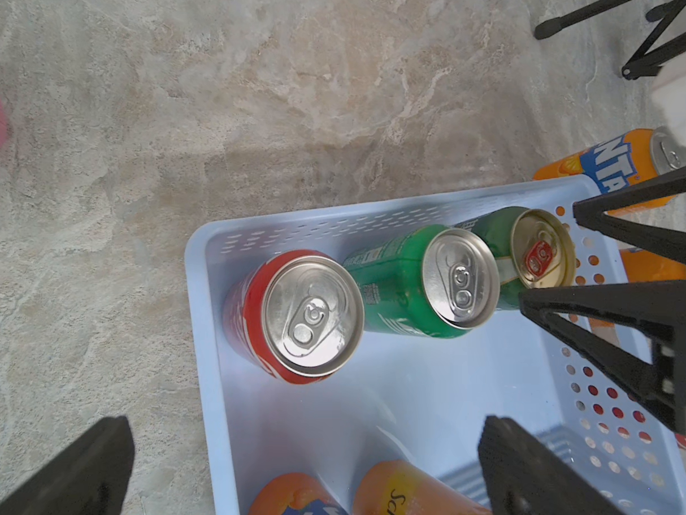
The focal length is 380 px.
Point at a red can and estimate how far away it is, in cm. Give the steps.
Pixel: (295, 307)
Edges: (260, 267), (334, 371)
Span in the image = √((334 − 260)² + (371 − 267)²) = 128 px
Physical span ≈ 5.8 cm
Distance = focal length × physical span / span in the image = 380 × 5.8 / 128 = 17.2 cm
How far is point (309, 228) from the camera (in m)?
0.25
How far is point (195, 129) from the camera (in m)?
0.30
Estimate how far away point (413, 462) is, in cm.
29.7
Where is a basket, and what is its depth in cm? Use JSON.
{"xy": [408, 402], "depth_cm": 30.5}
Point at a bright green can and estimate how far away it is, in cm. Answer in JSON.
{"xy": [426, 279], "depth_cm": 20.7}
